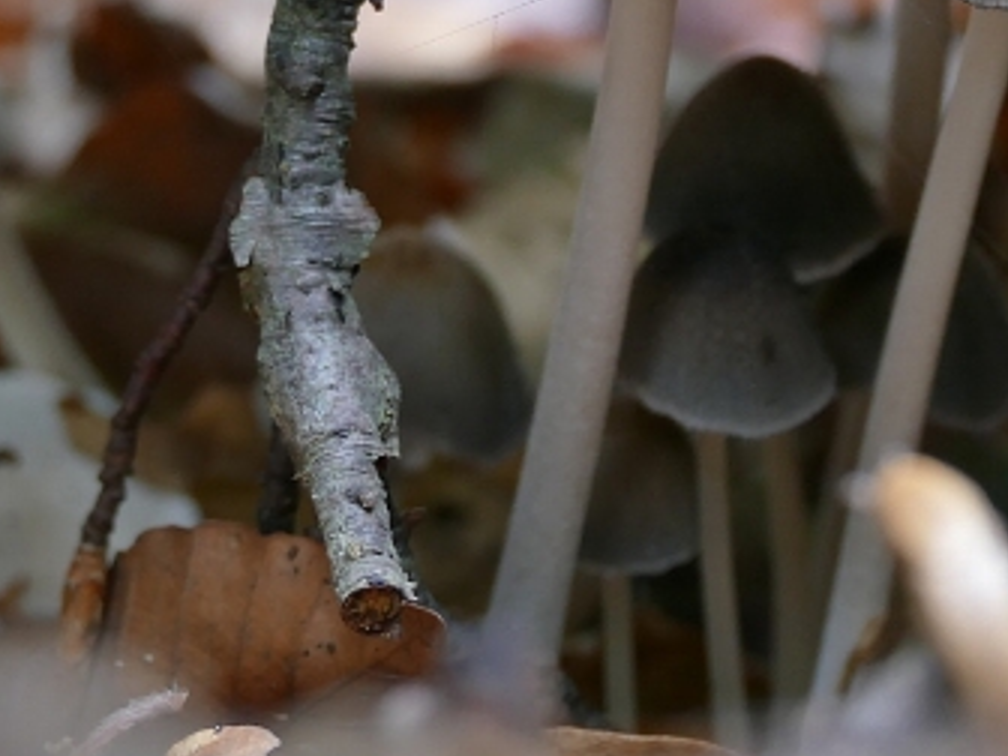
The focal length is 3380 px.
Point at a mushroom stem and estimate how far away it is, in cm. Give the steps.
Location: (919, 325)
Opposite edges: (823, 703), (997, 13)
Size in the image = sqrt((997 - 823)^2 + (703 - 13)^2) = 712 px
Real size: about 5.7 cm
Distance = focal length * real size / size in the image = 3380 * 5.7 / 712 = 27.1 cm
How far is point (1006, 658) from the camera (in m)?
0.166
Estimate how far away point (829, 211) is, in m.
0.293
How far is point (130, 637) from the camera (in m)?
0.251
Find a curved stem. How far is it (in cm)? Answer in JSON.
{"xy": [586, 328], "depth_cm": 26.4}
